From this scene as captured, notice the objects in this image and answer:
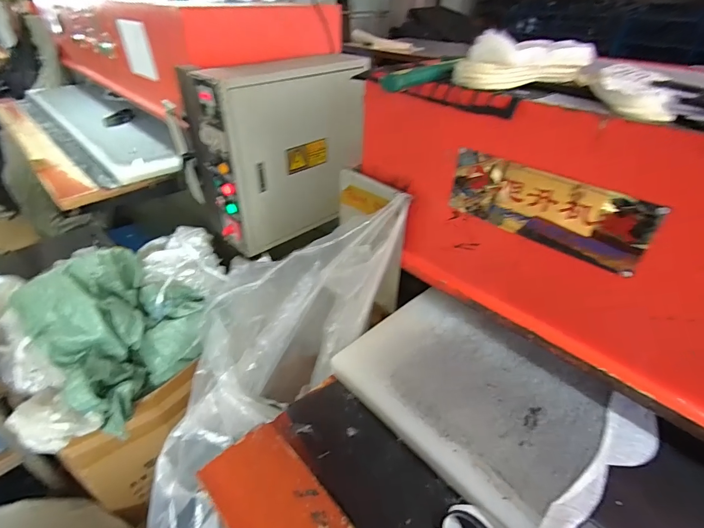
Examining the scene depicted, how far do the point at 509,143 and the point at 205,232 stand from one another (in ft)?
3.817

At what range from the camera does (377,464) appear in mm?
524

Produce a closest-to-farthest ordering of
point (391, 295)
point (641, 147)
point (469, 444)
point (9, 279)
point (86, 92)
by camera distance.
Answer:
point (641, 147) < point (469, 444) < point (391, 295) < point (9, 279) < point (86, 92)

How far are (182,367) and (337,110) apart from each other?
3.018ft

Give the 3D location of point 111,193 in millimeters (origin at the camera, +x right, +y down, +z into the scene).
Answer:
(-782, -228, 1199)

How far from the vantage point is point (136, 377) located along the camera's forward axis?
41.82 inches

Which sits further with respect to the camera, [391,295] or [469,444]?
[391,295]

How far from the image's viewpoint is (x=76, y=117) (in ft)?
5.713

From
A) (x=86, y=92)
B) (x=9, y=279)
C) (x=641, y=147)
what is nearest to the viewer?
(x=641, y=147)

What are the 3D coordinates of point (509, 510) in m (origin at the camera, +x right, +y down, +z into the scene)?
(0.192, 0.301, 0.451)

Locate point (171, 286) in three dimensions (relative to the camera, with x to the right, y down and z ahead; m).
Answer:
(-0.528, 0.066, 1.079)

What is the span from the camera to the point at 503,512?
45.3cm

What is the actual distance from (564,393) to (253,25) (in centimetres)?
114.2

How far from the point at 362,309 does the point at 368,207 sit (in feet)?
0.682

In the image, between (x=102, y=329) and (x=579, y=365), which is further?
(x=102, y=329)

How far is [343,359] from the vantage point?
629mm

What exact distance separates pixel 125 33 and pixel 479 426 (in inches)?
63.98

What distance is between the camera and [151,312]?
1.120m

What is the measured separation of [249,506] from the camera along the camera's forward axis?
453 millimetres

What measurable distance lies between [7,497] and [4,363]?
1.447ft

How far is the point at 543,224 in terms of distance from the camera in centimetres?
53.5

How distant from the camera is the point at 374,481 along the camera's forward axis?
505mm

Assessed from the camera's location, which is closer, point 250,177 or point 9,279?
point 250,177
